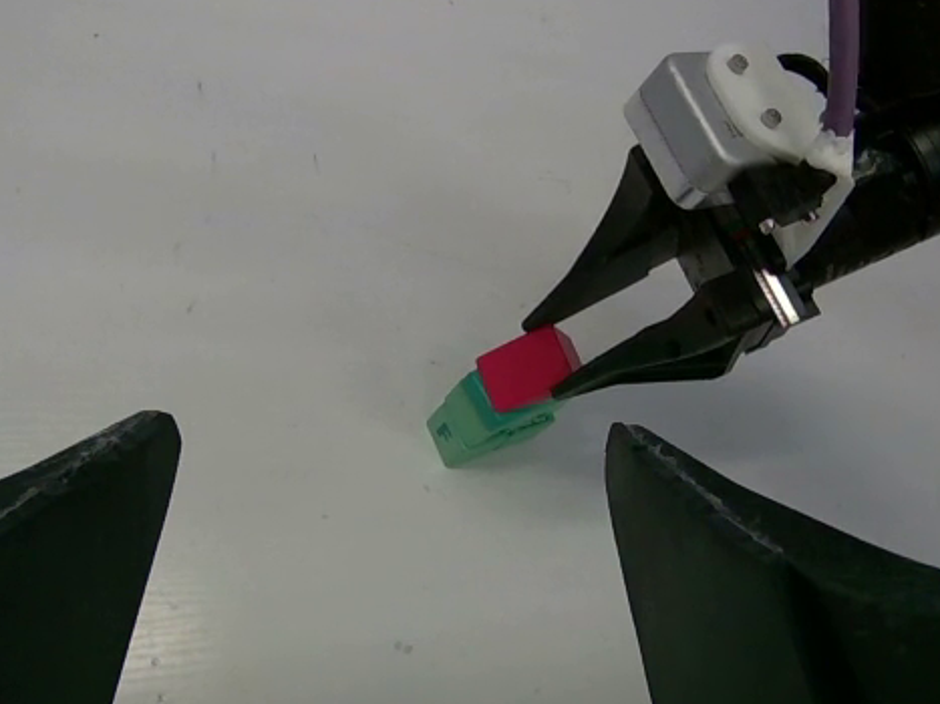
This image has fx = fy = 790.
Is the red block at 520,371 too wide for the robot's fingers, which open to 6 cm? Reply YES or NO.
NO

Could you work out how the small light green notched block at 465,429 must move to reach the red block at 520,371, in terms of the camera's left/right, up/down and forward/back? (Unit: cm) Use signs: + is left and up and forward.
(-2.4, +3.1, -3.3)

